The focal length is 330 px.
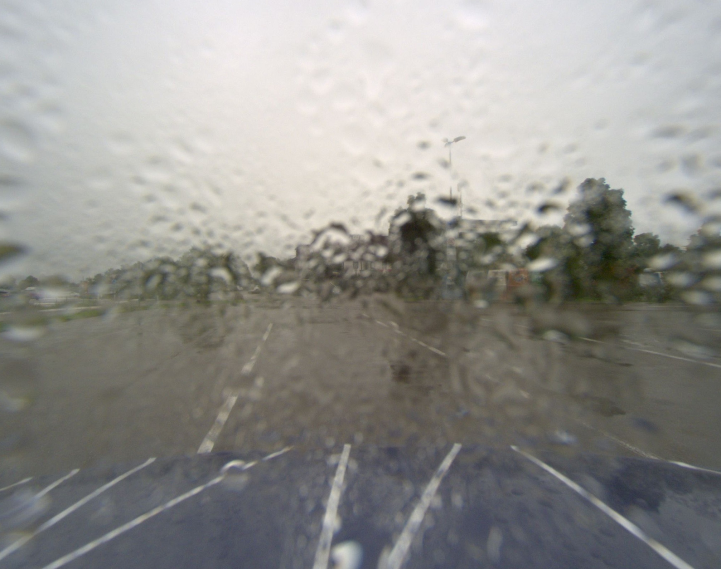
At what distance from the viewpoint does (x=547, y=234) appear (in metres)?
55.4

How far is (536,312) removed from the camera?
17144mm

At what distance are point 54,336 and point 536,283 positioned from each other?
19845 mm

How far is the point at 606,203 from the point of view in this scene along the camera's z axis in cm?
1882

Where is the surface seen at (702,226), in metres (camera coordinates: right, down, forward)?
(43.63, -7.48, 43.47)

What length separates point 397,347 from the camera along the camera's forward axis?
778cm

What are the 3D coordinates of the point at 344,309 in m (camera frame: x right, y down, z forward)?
(-0.90, 1.35, 17.34)

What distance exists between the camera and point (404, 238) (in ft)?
77.1

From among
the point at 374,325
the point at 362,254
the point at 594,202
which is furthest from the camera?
the point at 362,254

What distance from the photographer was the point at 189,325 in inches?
469

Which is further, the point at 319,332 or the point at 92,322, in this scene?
the point at 92,322

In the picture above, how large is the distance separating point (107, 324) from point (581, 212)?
2437 cm

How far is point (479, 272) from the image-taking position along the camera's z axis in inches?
748

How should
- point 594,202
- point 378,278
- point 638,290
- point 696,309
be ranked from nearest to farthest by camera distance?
point 696,309 → point 638,290 → point 594,202 → point 378,278

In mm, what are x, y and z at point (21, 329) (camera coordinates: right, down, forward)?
(-11986, 1591, 11022)

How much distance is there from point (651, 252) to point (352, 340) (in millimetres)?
46849

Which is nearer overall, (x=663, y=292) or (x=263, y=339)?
(x=263, y=339)

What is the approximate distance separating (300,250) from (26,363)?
65.4 meters

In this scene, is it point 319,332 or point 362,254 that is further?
point 362,254

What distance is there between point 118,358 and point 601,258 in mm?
22535

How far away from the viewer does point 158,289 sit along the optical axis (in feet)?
164

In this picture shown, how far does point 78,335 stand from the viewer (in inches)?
393

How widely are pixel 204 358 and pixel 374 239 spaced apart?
6930 cm
